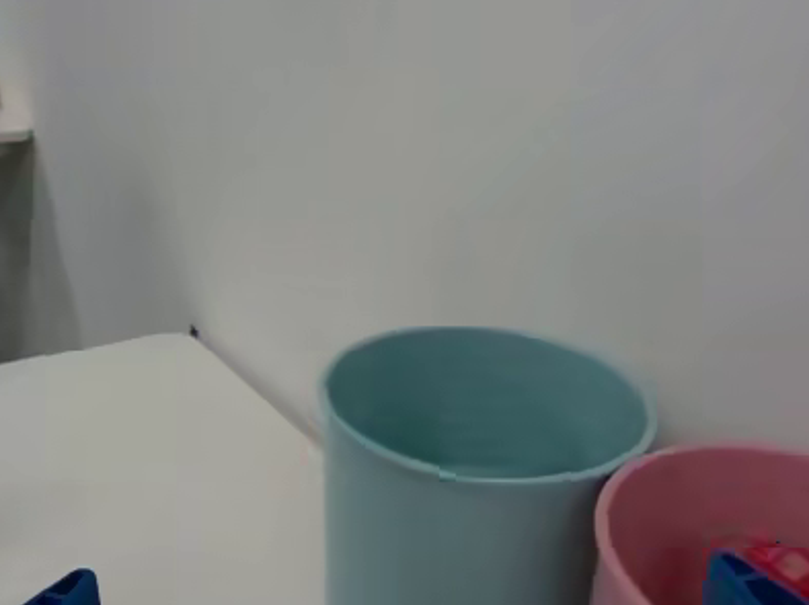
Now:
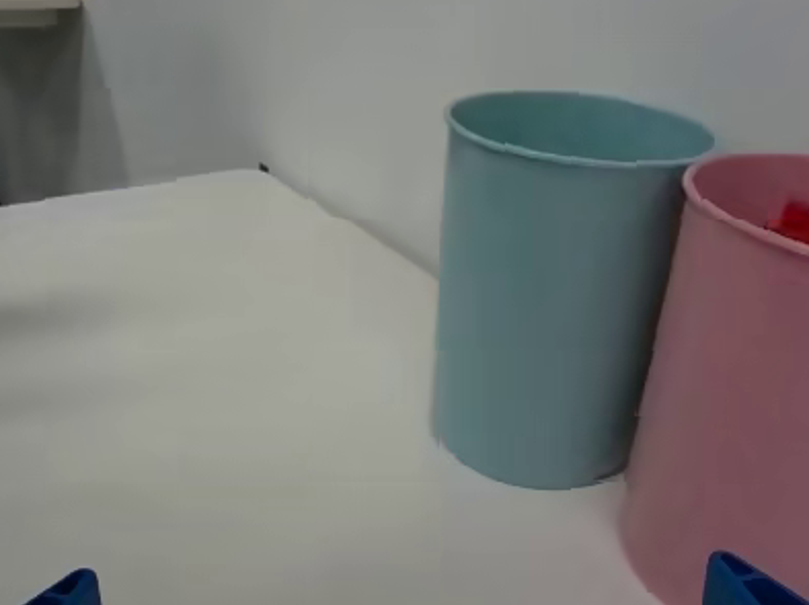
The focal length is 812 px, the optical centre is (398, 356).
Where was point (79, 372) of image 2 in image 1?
out of view
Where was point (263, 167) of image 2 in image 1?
[193, 329]
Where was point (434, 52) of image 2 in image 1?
[358, 243]
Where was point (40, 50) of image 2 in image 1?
out of view
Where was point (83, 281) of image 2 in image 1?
out of view
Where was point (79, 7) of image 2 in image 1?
[29, 139]
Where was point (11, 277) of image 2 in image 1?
out of view
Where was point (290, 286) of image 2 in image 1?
[195, 498]
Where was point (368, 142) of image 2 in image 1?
[295, 324]
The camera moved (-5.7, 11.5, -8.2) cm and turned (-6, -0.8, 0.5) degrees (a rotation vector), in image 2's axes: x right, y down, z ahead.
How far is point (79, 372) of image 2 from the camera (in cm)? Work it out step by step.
In image 1: out of view, so can't triangulate
Depth by eye ≈ 61.9 cm
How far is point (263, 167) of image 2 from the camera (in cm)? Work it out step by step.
In image 1: (193, 329)
Lens distortion: small
With the camera's turn undone = (193, 329) rotated by (6, 0.8, -0.5) degrees = (203, 245)
Disparity in y = 245 − 167 = 78 px
Pixels from centre = 245 − 356 = -111 px
Depth = (focal length × move down − pixels from centre × move ahead) / disparity = (812 × 11.5 − (-111) × (-8.2)) / 78 = (9338 − 910.2) / 78 = 8427.8 / 78 = 108.0 cm
